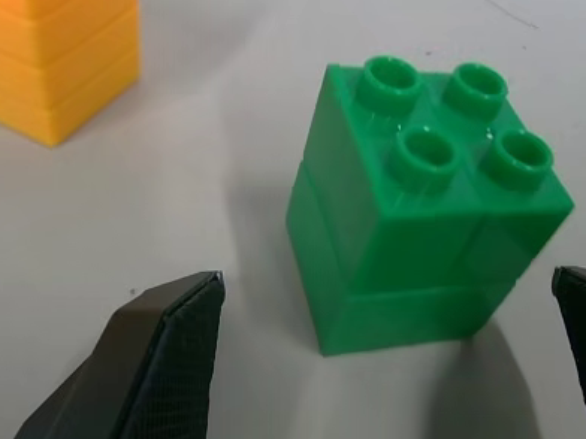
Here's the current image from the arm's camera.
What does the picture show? A robot gripper's dark fingers are either side of a stack of green toy bricks on a pale surface, with yellow-orange bricks in the top left corner.
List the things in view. Green toy bricks, yellow-orange toy bricks, two dark gripper fingers and a pale surface.
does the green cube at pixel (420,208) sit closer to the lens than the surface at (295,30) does yes
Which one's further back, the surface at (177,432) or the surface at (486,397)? It would be the surface at (486,397).
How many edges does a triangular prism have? A triangular prism has nine edges.
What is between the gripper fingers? A stack of green toy bricks is between the gripper fingers.
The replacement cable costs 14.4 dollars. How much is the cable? 14.4 dollars
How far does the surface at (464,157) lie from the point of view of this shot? Roughly 85 mm from the viewpoint.
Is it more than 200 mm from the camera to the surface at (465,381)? no
